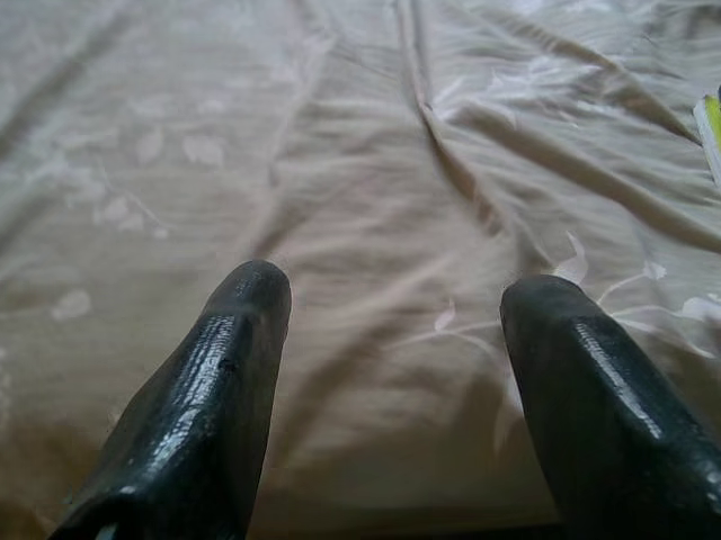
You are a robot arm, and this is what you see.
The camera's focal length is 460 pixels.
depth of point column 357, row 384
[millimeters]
The depth is 250 millimeters.
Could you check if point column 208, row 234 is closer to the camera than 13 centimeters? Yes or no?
no
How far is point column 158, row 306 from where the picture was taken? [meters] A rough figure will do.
That's 0.27 meters.
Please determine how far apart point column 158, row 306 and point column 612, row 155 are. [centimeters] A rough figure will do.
Just about 35 centimeters.
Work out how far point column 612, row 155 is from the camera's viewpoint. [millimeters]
358 millimeters.
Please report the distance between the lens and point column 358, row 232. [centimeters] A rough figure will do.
It's 31 centimeters away.
